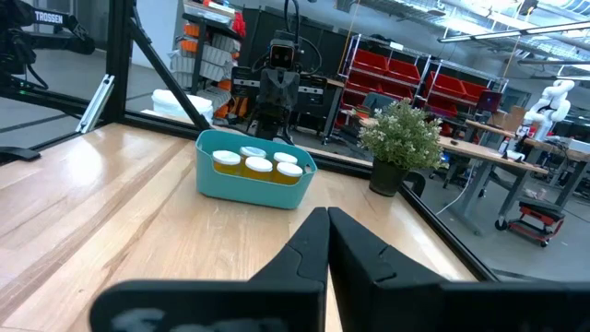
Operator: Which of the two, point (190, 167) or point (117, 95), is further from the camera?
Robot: Point (117, 95), it's more distant.
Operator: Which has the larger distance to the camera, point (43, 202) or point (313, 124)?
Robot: Point (313, 124) is more distant.
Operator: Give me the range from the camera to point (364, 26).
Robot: It's roughly 4.60 metres from the lens.
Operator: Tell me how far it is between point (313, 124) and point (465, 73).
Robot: It's about 2.46 metres.
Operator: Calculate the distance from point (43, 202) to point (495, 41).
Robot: roughly 5.77 metres
